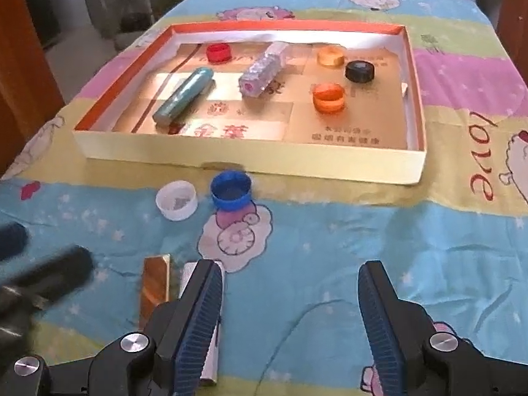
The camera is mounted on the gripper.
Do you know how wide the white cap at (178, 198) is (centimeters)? 3.0
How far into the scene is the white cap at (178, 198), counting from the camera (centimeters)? 26.9
